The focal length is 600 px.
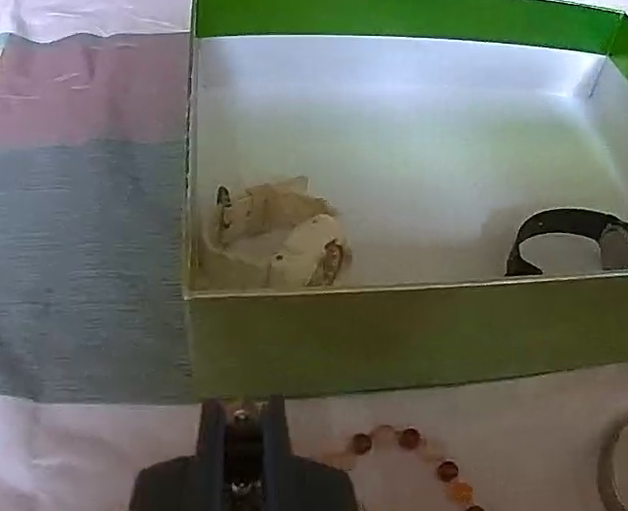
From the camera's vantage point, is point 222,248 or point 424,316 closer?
point 424,316

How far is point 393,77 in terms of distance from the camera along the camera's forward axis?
35.8cm

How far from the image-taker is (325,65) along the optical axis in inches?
13.64

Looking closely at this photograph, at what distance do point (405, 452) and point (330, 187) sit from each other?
14.2 cm

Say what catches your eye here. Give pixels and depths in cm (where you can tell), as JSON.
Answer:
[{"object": "amber bead bracelet", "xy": [432, 492]}, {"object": "black watch", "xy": [578, 239], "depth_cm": 30.3}, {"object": "cream watch", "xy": [278, 234], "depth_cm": 25.0}, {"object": "green box", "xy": [432, 342], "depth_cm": 21.0}]

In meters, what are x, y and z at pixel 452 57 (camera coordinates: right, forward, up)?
(0.088, 0.351, 0.122)

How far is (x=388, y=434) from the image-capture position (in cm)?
22.7

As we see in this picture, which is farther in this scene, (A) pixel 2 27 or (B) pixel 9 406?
(A) pixel 2 27

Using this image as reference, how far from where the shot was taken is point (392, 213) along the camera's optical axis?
30.1 cm

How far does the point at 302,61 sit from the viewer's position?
0.34m

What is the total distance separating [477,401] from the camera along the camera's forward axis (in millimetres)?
239

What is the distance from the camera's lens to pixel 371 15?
12.78 inches

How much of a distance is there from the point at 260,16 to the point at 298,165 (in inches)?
3.49

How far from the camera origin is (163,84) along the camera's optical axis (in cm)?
35.7

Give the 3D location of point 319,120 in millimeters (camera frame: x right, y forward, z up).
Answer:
(4, 341, 78)

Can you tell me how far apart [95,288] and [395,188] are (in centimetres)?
16.0

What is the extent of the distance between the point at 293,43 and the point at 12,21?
236 millimetres
